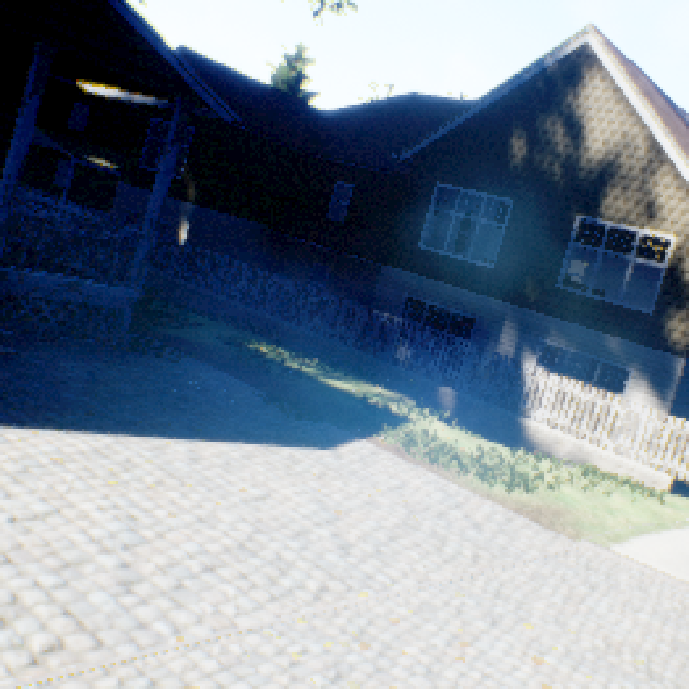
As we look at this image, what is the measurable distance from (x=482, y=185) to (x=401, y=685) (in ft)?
65.1

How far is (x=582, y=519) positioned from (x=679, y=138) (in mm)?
13323

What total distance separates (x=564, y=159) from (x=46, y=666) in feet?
65.9

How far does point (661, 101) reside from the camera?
2369 cm

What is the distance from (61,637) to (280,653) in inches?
57.7

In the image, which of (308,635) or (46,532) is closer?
(308,635)

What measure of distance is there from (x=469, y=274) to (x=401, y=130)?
45.2ft

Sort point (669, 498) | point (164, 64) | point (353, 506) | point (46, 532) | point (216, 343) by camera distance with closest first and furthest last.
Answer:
point (46, 532) < point (353, 506) < point (164, 64) < point (669, 498) < point (216, 343)

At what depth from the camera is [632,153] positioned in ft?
69.5

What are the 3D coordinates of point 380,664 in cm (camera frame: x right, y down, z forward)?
(31, 239, 640)

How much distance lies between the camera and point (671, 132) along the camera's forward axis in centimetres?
2060

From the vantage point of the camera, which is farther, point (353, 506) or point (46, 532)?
point (353, 506)

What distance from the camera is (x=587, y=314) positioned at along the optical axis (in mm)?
21660

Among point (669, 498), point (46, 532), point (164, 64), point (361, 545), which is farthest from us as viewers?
point (669, 498)

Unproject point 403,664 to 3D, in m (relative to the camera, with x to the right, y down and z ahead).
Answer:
(0.50, 2.43, 6.48)

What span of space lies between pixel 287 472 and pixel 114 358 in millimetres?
5073

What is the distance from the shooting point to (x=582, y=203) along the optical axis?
2203 cm

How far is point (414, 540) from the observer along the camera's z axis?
943 centimetres

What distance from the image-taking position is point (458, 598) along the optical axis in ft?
26.5

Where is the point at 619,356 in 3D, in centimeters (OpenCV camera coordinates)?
(719, 28, 2096)

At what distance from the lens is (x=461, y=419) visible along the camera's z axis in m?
21.0

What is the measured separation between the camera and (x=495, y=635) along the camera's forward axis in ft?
24.2
